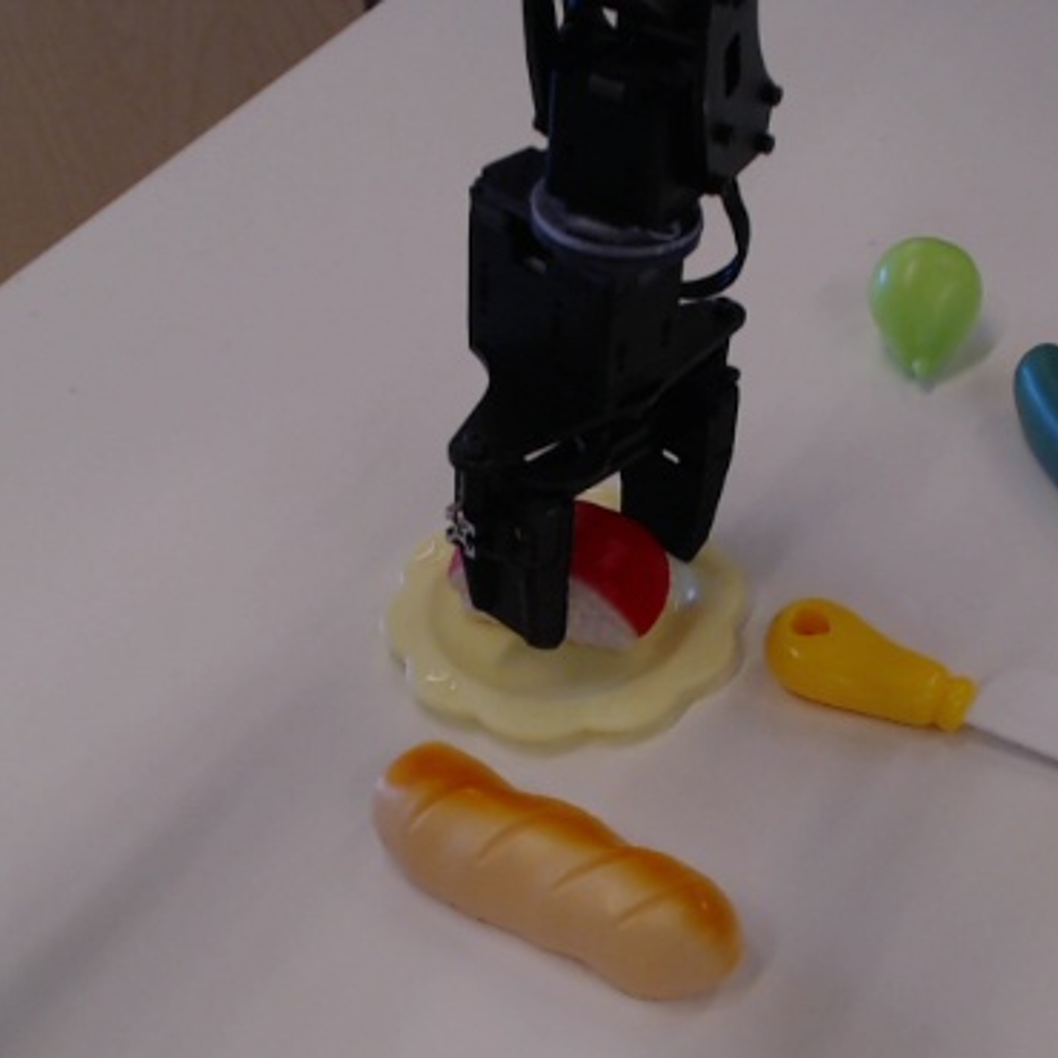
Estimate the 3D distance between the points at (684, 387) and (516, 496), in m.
0.07
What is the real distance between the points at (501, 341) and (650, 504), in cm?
7.8
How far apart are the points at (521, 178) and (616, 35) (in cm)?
4.1
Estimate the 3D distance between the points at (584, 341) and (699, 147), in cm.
5.6
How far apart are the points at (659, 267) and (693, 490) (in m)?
0.09
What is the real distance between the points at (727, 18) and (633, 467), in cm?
15.2
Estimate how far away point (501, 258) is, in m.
0.42
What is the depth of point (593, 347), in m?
0.41
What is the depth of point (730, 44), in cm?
36.5
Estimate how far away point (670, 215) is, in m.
0.39
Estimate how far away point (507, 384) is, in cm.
42.6
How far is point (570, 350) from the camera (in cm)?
41.6
